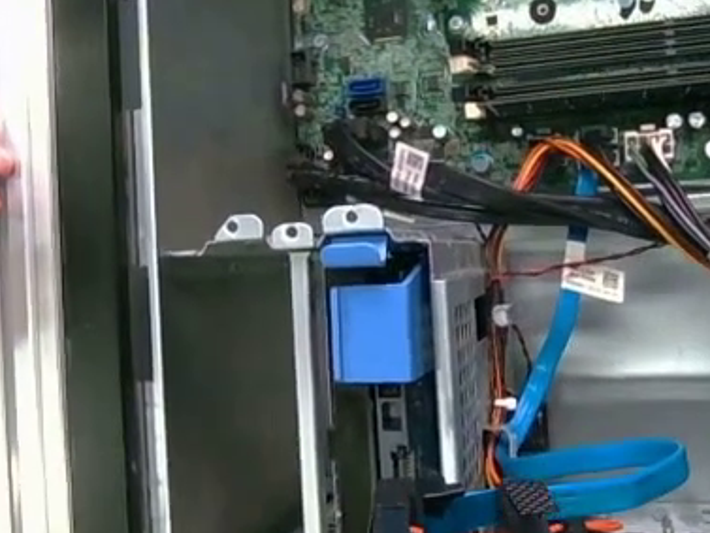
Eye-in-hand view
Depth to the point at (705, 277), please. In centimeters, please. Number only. 31.8
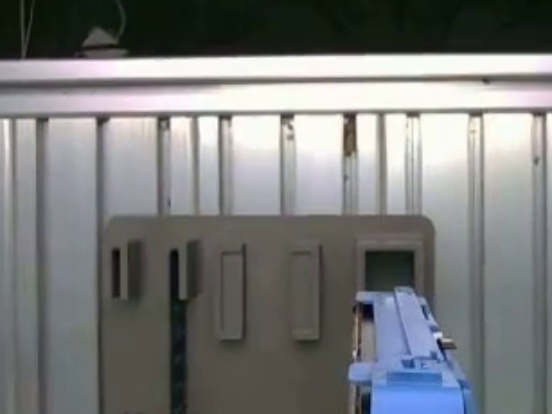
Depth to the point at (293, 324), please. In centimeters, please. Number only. 44.0
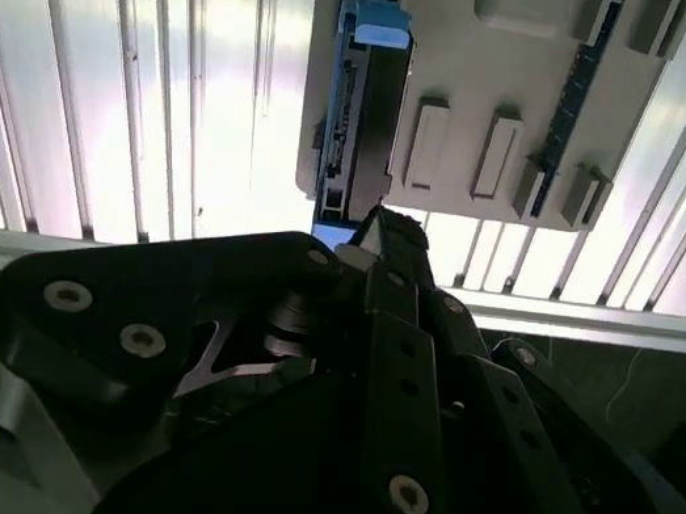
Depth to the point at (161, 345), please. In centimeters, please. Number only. 7.5
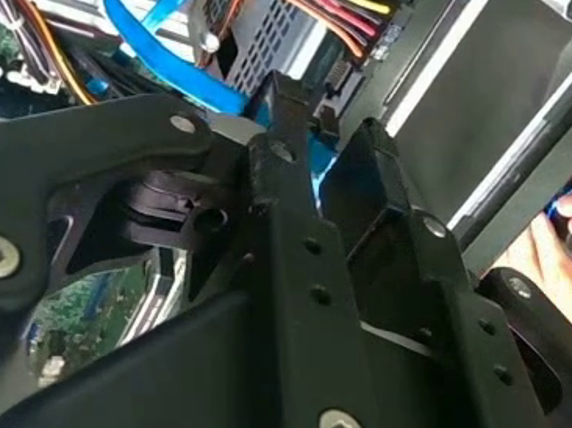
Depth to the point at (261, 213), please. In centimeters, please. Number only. 9.9
